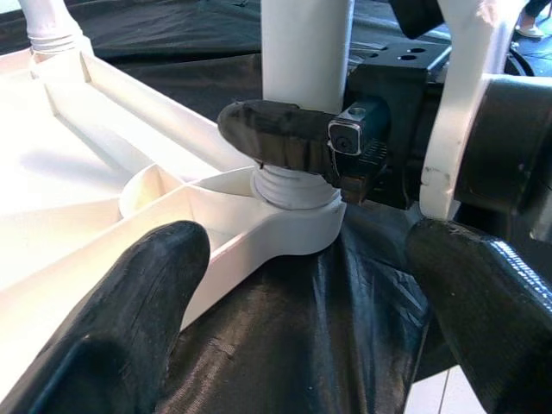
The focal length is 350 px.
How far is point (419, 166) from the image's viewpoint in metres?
0.12

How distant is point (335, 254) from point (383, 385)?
7.1 cm

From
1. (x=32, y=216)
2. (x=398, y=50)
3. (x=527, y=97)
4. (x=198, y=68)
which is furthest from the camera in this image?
(x=198, y=68)

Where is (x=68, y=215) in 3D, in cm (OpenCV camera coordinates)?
(-10.6, 0.4, 17.5)

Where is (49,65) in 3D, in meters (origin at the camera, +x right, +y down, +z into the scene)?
(-0.203, -0.125, 0.309)

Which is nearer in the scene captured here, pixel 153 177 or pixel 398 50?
pixel 398 50

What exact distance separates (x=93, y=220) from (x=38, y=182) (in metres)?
0.08

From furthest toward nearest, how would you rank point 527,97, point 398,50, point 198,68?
1. point 198,68
2. point 398,50
3. point 527,97

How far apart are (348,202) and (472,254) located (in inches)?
2.42

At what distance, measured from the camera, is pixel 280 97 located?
14.6 centimetres

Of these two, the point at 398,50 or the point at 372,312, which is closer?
the point at 398,50

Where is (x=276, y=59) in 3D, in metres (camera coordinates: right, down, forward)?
(-0.001, -0.058, 0.138)

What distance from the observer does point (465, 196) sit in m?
0.12

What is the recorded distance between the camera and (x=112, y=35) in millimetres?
451

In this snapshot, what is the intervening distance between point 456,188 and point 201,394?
0.425 feet

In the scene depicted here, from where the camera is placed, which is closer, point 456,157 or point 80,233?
point 456,157

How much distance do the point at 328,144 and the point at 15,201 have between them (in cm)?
19.9

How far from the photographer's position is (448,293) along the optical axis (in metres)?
0.08

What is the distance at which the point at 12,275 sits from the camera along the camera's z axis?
0.533 feet

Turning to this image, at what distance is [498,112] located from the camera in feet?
0.34

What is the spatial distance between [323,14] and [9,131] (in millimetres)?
272

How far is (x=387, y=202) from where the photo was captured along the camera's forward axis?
141mm

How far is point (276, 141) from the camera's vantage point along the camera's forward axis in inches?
5.46
